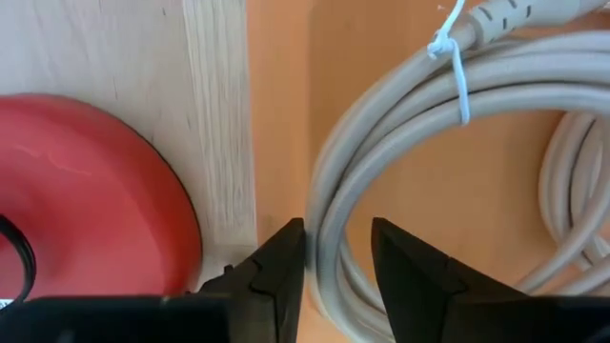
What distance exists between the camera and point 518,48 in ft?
0.264

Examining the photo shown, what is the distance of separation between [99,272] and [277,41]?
0.128m

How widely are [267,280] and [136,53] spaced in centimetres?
11.9

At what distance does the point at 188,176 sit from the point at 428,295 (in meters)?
0.120

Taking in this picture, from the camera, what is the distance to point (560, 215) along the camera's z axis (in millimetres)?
132

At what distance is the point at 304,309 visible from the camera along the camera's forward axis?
167 millimetres

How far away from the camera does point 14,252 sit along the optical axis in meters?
0.131

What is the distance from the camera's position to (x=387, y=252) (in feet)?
0.289

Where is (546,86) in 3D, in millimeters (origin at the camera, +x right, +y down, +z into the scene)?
(63, -23, 80)

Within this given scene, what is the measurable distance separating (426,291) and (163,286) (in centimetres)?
12.4

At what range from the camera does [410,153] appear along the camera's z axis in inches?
5.49

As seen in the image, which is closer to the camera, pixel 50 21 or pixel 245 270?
pixel 245 270

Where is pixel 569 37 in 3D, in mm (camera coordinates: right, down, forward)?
(68, -36, 79)

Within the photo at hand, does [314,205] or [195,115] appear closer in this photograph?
[314,205]

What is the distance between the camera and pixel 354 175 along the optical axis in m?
0.092

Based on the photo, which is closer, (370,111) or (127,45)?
(370,111)

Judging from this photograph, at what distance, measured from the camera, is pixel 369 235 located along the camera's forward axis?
15.2 cm

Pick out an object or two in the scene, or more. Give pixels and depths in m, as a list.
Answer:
- orange tray (286, 96): 0.134 m
- beige coil (400, 104): 0.087 m
